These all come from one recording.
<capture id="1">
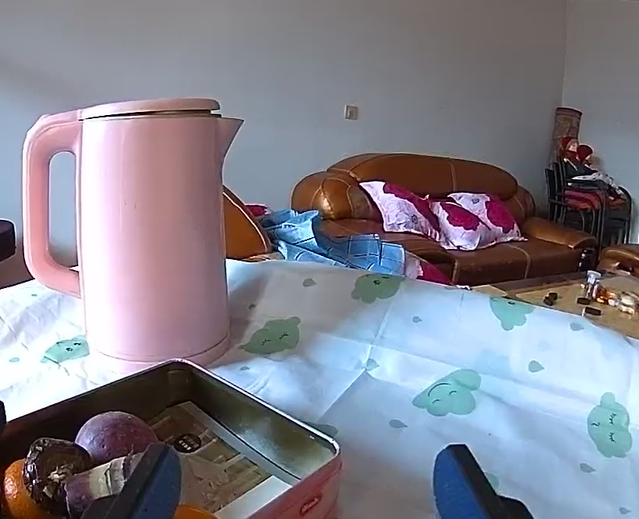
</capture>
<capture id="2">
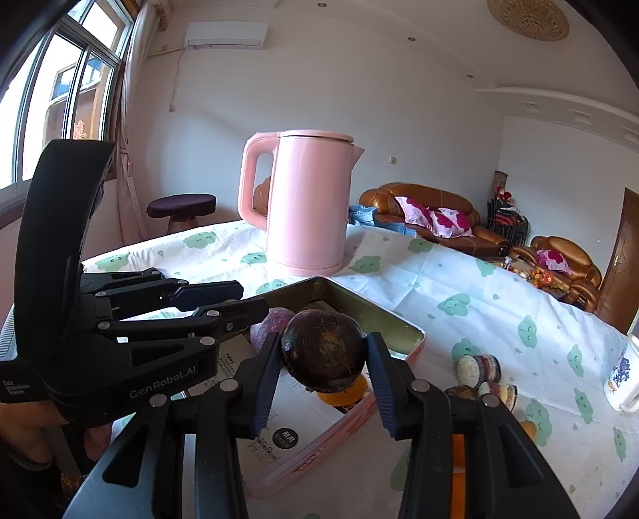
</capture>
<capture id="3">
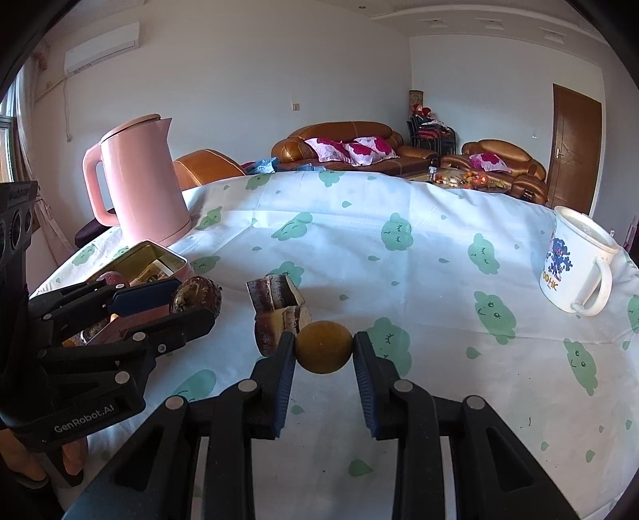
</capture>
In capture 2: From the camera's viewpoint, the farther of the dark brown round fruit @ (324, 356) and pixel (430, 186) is pixel (430, 186).
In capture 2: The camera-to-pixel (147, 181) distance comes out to 1.79 metres.
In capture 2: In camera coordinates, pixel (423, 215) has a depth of 2.29 metres.
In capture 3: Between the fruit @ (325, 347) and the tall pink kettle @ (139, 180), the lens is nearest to the fruit.
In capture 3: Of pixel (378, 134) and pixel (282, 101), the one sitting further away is pixel (378, 134).
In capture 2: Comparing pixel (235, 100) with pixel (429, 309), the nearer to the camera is pixel (429, 309).
